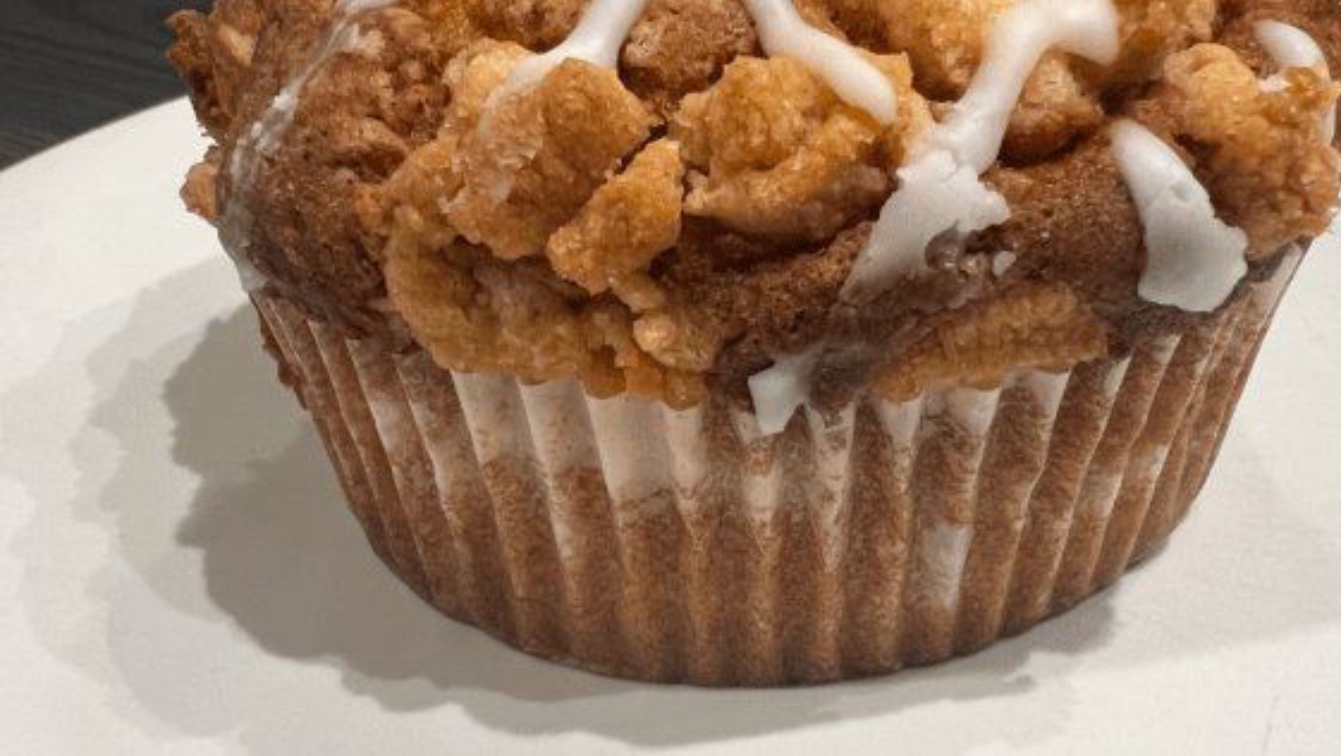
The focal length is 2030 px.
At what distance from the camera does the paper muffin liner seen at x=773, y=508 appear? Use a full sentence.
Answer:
The camera is separated from the paper muffin liner seen at x=773, y=508 by 15.1 centimetres.
